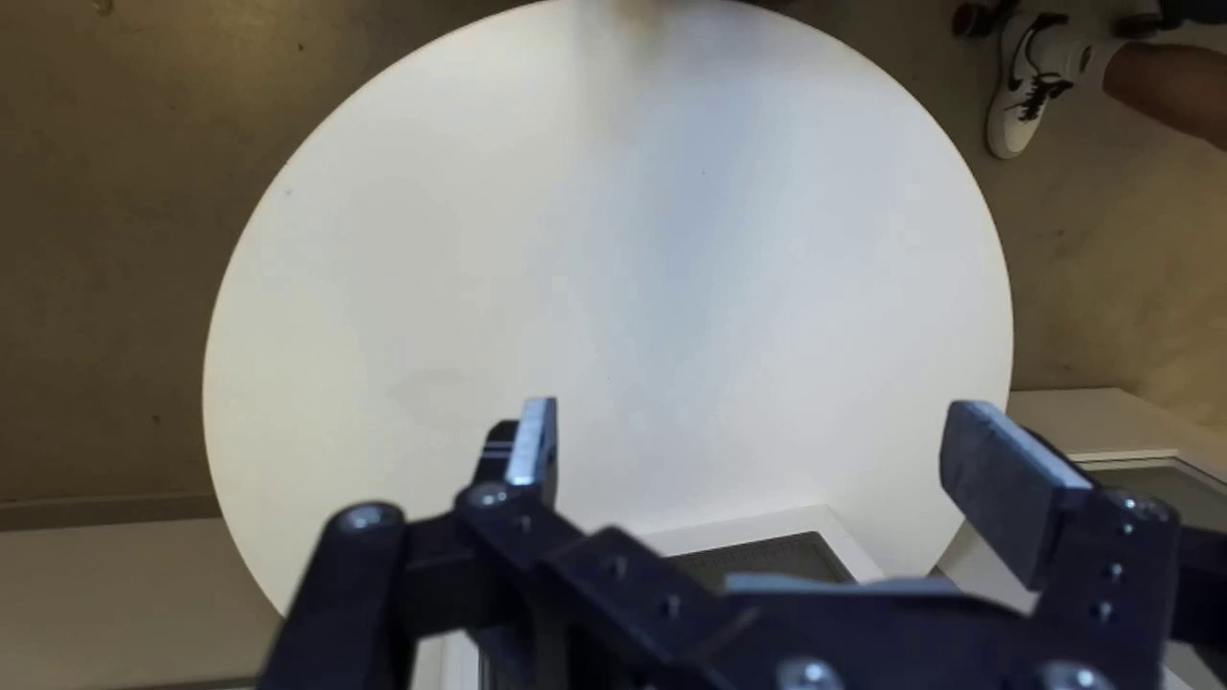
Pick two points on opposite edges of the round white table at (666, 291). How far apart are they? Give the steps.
Actual size ≈ 84.1 cm
Edge pixels: (211, 318), (1006, 271)
Size in pixels = √((1006 - 211)² + (318 - 271)²) = 796 px
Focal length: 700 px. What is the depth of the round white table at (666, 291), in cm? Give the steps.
Depth = focal length × actual size / size in pixels = 700 × 84.1 / 796 = 74.0 cm
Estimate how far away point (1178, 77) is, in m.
1.14
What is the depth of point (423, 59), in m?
0.64
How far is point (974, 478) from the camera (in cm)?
14.8
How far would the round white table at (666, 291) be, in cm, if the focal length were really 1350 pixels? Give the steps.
Depth = focal length × actual size / size in pixels = 1350 × 84.1 / 796 = 142.6 cm
